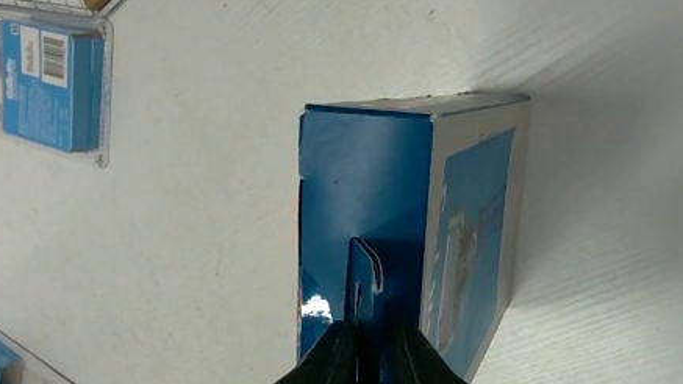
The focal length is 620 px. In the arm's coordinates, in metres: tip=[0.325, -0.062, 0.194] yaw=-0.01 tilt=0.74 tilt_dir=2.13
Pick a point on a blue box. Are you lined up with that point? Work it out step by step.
Blue box: at (53, 64)
Going straight down, the gripper lands at: (527, 197)
Offset right in the image ≈ -0.314 m
Offset up in the image ≈ 0.065 m
Image right, in the arm's axes = (cos(yaw), sin(yaw)) = (cos(-0.01), sin(-0.01)) = (1.000, -0.010)
Image up, in the arm's axes = (-sin(yaw), cos(yaw)) = (0.010, 1.000)
Move = offset right × image right + offset up × image up = -0.314 × (1.000, -0.010) + 0.065 × (0.010, 1.000) = (-0.313, 0.068) m
New position = tip + move = (0.325, -0.062) + (-0.313, 0.068) = (0.012, 0.006) m
Distance to move = √((-0.313)² + 0.068²) = 0.320 m
Lined up (within 0.02 m)? 0.320 ≥ 0.02, so no
